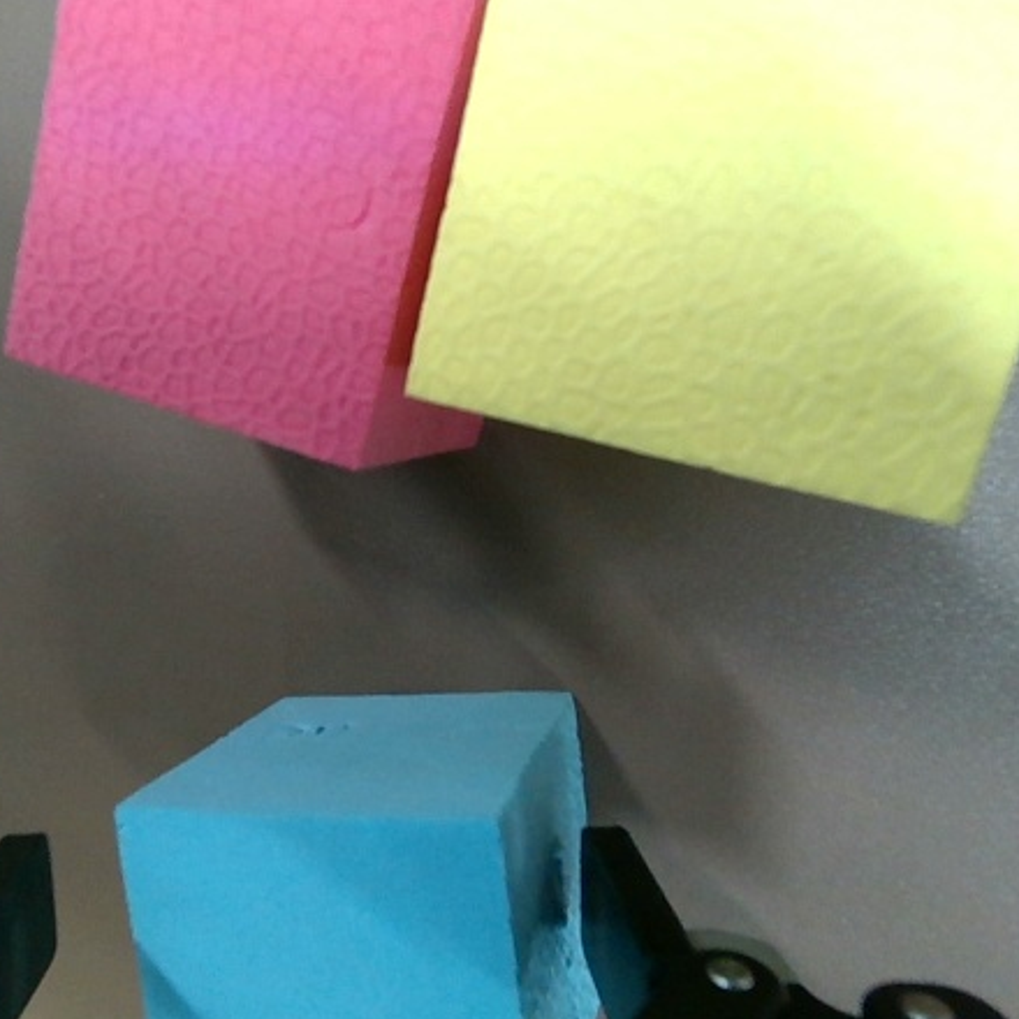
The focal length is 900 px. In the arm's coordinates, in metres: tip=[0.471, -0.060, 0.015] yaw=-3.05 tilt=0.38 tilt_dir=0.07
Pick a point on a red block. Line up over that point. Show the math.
Red block: pixel (235, 214)
Where the gripper would land: (319, 844)
Offset right in the image: about 0.009 m (measured parallel to the ground, though from here the point appears left of the landing spot)
Offset up in the image: about 0.104 m
Image right, in the arm's axes = (cos(yaw), sin(yaw)) = (cos(-3.05), sin(-3.05)) = (-0.996, -0.091)
Image up, in the arm's axes = (-sin(yaw), cos(yaw)) = (0.091, -0.996)
Move = offset right * image right + offset up * image up = 0.009 * (-0.996, -0.091) + 0.104 * (0.091, -0.996) = (0.000, -0.104) m
Goal = tip + move = (0.471, -0.060) + (0.000, -0.104) = (0.471, -0.164) m
Length of the move = sqrt(0.000^2 + (-0.104)^2) = 0.104 m
Lined up to begin with (within 0.02 m)? 0.104 >= 0.02, so no
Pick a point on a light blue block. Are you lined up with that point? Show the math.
Light blue block: pixel (327, 888)
Where the gripper would land: (319, 844)
Offset right in the image: about 0.019 m
Offset up in the image: about 0.015 m (measured parallel to the ground, though from here the point appears below the landing spot)
Image right, in the arm's axes = (cos(yaw), sin(yaw)) = (cos(-3.05), sin(-3.05)) = (-0.996, -0.091)
Image up, in the arm's axes = (-sin(yaw), cos(yaw)) = (0.091, -0.996)
Move = offset right * image right + offset up * image up = 0.019 * (-0.996, -0.091) + 0.015 * (0.091, -0.996) = (-0.018, -0.017) m
Goal = tip + move = (0.471, -0.060) + (-0.018, -0.017) = (0.453, -0.077) m
Length of the move = sqrt((-0.018)^2 + (-0.017)^2) = 0.025 m
Lined up (within 0.02 m)? 0.025 >= 0.02, so no
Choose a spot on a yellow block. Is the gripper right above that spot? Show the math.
Yellow block: pixel (744, 214)
Where the gripper would land: (319, 844)
Offset right in the image: about 0.069 m
Offset up in the image: about 0.098 m
Image right, in the arm's axes = (cos(yaw), sin(yaw)) = (cos(-3.05), sin(-3.05)) = (-0.996, -0.091)
Image up, in the arm's axes = (-sin(yaw), cos(yaw)) = (0.091, -0.996)
Move = offset right * image right + offset up * image up = 0.069 * (-0.996, -0.091) + 0.098 * (0.091, -0.996) = (-0.060, -0.104) m
Goal = tip + move = (0.471, -0.060) + (-0.060, -0.104) = (0.411, -0.164) m
Length of the move = sqrt((-0.060)^2 + (-0.104)^2) = 0.120 m
Lined up (within 0.02 m)? 0.120 >= 0.02, so no
